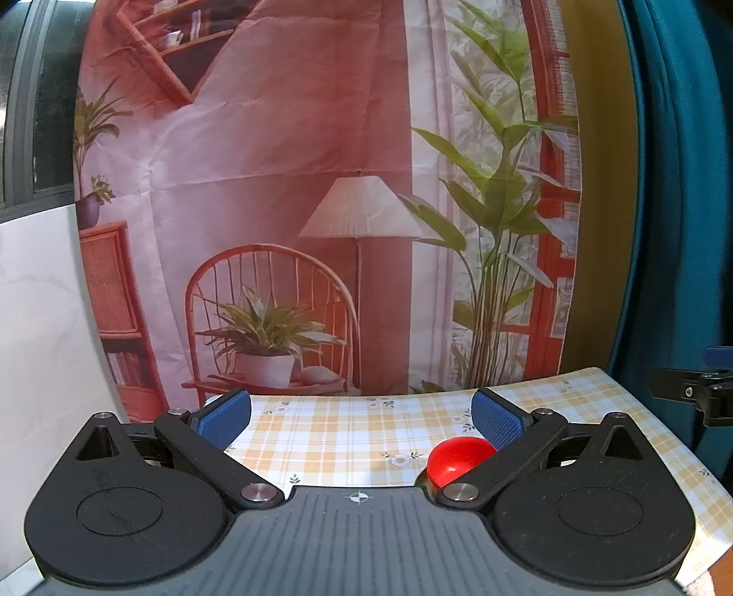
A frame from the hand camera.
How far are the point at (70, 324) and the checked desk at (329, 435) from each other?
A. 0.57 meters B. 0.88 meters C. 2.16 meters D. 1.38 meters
B. 0.88 meters
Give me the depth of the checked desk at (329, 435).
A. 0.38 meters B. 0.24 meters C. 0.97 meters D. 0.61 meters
D. 0.61 meters
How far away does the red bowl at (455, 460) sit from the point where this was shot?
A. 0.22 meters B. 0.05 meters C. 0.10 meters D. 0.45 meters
D. 0.45 meters
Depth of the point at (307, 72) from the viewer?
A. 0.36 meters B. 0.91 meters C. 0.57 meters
C. 0.57 meters
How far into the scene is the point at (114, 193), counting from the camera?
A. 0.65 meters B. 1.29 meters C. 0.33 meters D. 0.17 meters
A. 0.65 meters
